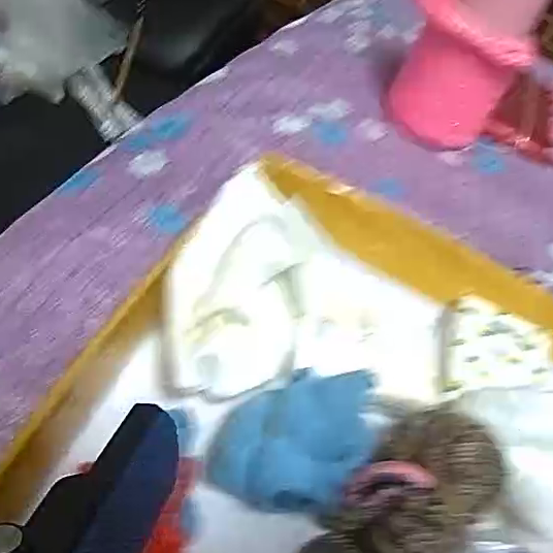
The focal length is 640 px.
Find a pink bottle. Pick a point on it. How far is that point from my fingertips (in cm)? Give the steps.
Where the fingertips would meet: pixel (367, 411), depth ≈ 13.1 cm
Pink bottle: pixel (477, 41), depth ≈ 41.4 cm
Ahead = object depth - fingertip depth = 41.4 - 13.1 = 28.3 cm
Right of the fingertips ≈ 7.3 cm
Down from the fingertips ≈ -17.1 cm
Distance = sqrt(ahead^2 + right^2 + down^2) = sqrt(28.3^2 + 7.3^2 + (-17.1)^2) = 33.9 cm
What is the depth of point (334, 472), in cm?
20.4
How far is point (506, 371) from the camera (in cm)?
28.5
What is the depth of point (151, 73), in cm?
98.4
